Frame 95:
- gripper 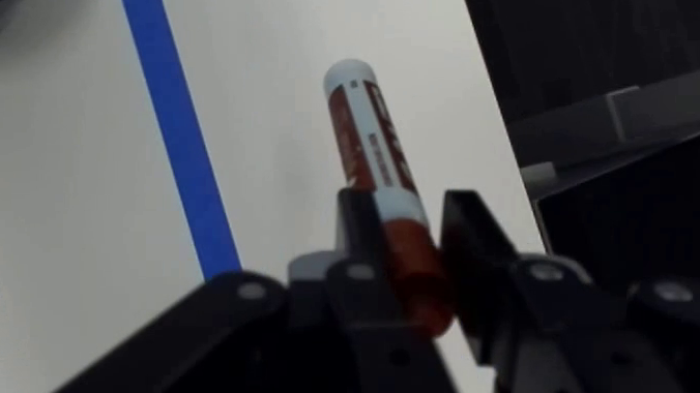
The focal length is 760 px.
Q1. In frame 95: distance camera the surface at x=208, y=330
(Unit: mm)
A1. 109 millimetres, roughly.

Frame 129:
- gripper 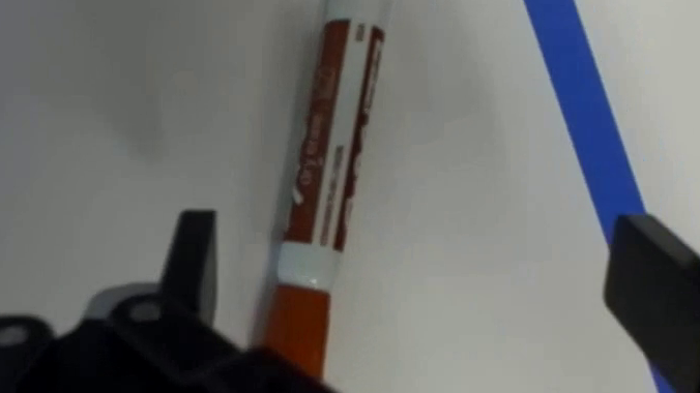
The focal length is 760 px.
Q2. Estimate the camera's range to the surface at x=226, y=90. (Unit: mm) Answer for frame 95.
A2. It's roughly 431 millimetres from the lens.

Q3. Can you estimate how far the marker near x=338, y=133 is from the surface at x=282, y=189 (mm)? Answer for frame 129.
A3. It's about 23 millimetres.

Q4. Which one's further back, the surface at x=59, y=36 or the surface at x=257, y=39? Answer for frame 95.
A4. The more distant is the surface at x=257, y=39.

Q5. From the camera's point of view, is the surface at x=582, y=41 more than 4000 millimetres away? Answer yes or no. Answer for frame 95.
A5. No.

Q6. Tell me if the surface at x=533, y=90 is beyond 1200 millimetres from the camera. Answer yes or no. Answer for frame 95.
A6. Yes.

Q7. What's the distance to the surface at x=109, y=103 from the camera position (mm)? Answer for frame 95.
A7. About 389 millimetres from the camera.

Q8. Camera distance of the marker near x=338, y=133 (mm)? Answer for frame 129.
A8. About 209 millimetres.

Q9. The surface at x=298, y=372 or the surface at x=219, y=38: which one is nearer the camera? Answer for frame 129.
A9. It looks like the surface at x=298, y=372 is nearer.

